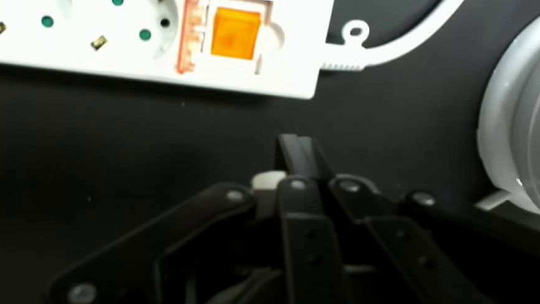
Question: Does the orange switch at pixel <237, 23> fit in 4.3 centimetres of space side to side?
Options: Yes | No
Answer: Yes

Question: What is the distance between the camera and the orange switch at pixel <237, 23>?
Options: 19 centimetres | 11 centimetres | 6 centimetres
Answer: 19 centimetres

